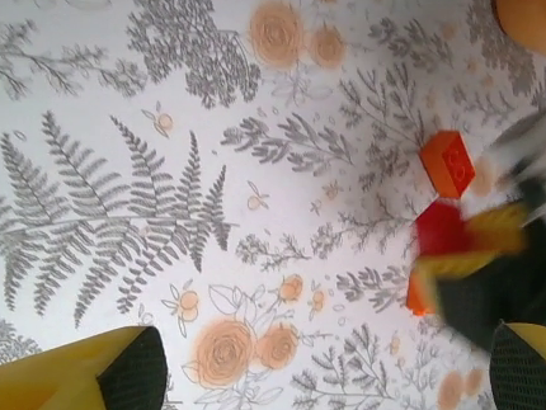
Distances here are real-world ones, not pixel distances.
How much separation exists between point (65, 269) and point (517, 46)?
452 mm

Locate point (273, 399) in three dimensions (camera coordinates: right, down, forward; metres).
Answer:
(0.001, 0.125, 0.330)

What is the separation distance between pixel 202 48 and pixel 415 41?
0.189 metres

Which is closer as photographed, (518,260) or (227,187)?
(518,260)

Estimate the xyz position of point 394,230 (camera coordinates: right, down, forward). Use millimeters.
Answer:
(95, 20, 384)

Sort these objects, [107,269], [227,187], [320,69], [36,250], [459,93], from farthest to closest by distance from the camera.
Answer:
[459,93] > [320,69] > [227,187] > [107,269] > [36,250]

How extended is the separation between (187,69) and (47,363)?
8.30 inches

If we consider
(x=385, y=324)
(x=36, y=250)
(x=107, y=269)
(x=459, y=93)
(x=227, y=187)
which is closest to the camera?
(x=36, y=250)

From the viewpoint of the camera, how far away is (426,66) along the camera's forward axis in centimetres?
38.5

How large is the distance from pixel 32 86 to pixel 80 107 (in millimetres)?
22

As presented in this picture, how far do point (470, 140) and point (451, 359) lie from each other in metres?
0.203

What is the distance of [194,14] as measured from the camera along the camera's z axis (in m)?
0.265

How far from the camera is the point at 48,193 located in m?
0.236

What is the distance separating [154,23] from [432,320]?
12.94 inches

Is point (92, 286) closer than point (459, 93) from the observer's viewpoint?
Yes

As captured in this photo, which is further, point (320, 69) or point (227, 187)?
point (320, 69)

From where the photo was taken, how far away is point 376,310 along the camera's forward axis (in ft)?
1.252

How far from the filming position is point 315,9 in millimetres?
312

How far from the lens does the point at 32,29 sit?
22.2 cm

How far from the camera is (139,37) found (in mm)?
249

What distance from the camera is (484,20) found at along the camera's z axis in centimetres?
42.8

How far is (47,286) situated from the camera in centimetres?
24.1

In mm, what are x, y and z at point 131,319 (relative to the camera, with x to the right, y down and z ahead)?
(-72, 58, 267)
